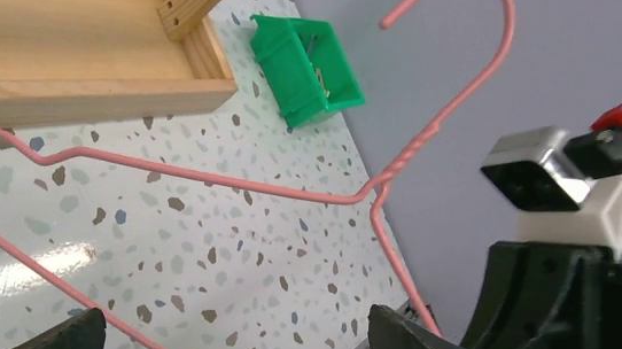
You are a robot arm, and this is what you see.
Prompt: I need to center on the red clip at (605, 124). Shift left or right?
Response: right

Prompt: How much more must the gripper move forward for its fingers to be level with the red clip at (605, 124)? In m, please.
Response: 0.093

